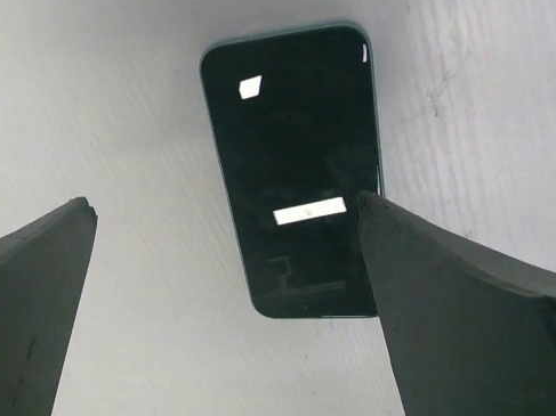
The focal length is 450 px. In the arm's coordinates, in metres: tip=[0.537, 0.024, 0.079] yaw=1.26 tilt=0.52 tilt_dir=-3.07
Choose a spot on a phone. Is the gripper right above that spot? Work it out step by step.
Phone: pixel (289, 96)
Going straight down, the gripper lands at: (252, 139)
Offset right in the image ≈ 0.016 m
Offset up in the image ≈ 0.021 m
Image right, in the arm's axes = (cos(yaw), sin(yaw)) = (cos(1.26), sin(1.26)) = (0.306, 0.952)
Image up, in the arm's axes = (-sin(yaw), cos(yaw)) = (-0.952, 0.306)
Move = offset right × image right + offset up × image up = 0.016 × (0.306, 0.952) + 0.021 × (-0.952, 0.306) = (-0.015, 0.022) m
Target = tip + move = (0.537, 0.024) + (-0.015, 0.022) = (0.522, 0.046) m
Length of the move = √((-0.015)² + 0.022²) = 0.027 m
Lined up (within 0.02 m)? 0.027 ≥ 0.02, so no
